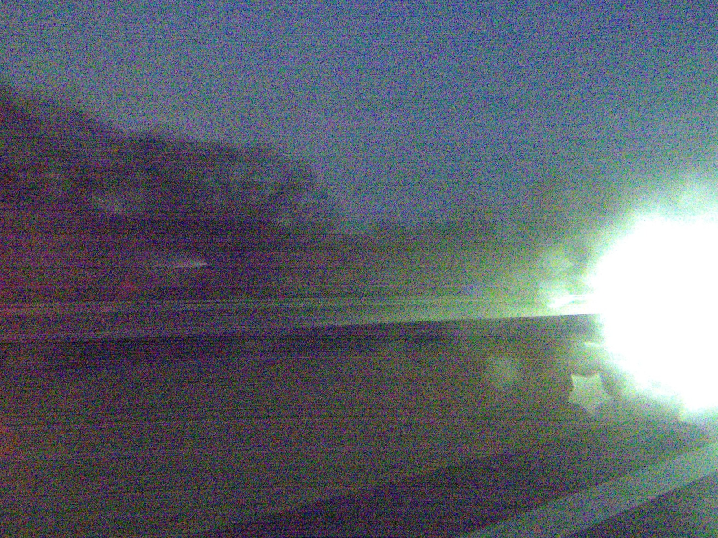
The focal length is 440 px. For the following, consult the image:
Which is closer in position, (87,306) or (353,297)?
(87,306)

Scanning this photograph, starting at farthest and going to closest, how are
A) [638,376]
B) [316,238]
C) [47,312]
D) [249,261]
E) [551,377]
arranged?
[316,238] → [249,261] → [47,312] → [638,376] → [551,377]

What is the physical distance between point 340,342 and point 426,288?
99.0 ft

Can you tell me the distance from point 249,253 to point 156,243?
5.44 m

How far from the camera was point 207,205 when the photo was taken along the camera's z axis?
120 feet

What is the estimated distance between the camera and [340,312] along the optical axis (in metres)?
24.9

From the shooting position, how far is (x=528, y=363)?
4.40 meters

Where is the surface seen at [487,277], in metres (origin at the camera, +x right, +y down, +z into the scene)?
(11.33, 0.72, 39.00)

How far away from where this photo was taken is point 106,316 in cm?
2201

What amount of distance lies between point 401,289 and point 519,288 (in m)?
13.2

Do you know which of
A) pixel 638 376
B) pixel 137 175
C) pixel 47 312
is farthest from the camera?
pixel 137 175

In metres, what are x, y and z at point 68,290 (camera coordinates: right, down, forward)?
(-15.16, 1.08, 22.97)

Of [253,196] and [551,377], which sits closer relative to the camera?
[551,377]

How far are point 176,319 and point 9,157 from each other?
75.9 ft

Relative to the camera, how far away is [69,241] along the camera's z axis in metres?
22.8

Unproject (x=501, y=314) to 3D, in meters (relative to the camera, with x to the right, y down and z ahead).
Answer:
(2.32, 0.72, 7.17)

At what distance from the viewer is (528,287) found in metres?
41.7

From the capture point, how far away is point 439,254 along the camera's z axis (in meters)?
36.1

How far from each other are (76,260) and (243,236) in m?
8.92

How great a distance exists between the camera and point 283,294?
88.8 feet

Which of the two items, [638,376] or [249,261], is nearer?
[638,376]

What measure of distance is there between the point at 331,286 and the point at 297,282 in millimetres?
2618

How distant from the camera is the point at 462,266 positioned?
37.7 m
